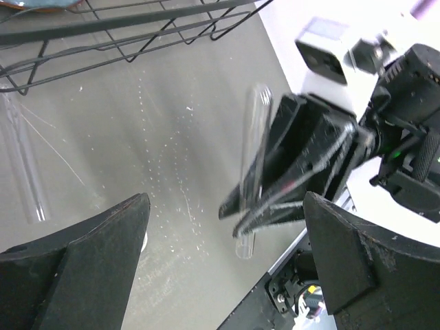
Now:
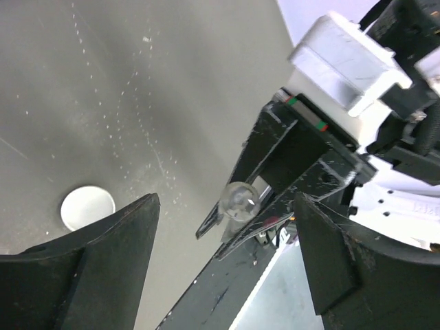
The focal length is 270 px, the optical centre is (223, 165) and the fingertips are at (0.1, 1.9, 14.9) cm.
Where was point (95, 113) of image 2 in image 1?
[142, 158]
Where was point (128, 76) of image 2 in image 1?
[171, 133]
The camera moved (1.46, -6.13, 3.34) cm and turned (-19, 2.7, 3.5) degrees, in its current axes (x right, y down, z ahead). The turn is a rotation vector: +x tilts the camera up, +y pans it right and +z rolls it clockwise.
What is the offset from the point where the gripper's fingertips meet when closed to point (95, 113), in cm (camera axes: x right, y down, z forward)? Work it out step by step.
Match in image 1: (142, 158)
Lens distortion: small
With the camera's turn undone = (142, 158) rotated by (19, -2.7, -3.5) degrees = (119, 69)
Shift in y = 69 − 113 = -44 px
Pixels from centre = 69 − 165 = -96 px
Depth = (focal length × move down − pixels from centre × move ahead) / shift = (270 × (-6.13) − (-96) × 3.34) / (-44) = (-1655.1 − (-320.64)) / (-44) = -1334.46 / (-44) = 30.3 cm
Right of the camera ≈ -14.6 cm
Down from the camera ≈ -5.9 cm
Offset = (right, down, depth) − fingertips = (-14.6, -5.9, 30.3) − (0.1, 1.9, 14.9) = (-14.7, -7.8, 15.4) cm
Between the fingers? no
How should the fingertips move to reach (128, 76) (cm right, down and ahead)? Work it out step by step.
Match in image 1: (171, 133)
Lens distortion: small
With the camera's turn undone = (171, 133) rotated by (19, -2.7, -3.5) degrees = (147, 38)
Shift in y = 38 − 76 = -38 px
Pixels from centre = 38 − 165 = -127 px
Depth = (focal length × move down − pixels from centre × move ahead) / shift = (270 × (-6.13) − (-127) × 3.34) / (-38) = (-1655.1 − (-424.18)) / (-38) = -1230.92 / (-38) = 32.4 cm
Right of the camera = (x − centre x) × depth / focal length = (128 − 223) × 32.4 / 270 = -11.4 cm
Down from the camera = (y − centre y) × depth / focal length = (76 − 165) × 32.4 / 270 = -10.7 cm
Offset = (right, down, depth) − fingertips = (-11.4, -10.7, 32.4) − (0.1, 1.9, 14.9) = (-11.5, -12.6, 17.5) cm
Between the fingers? no
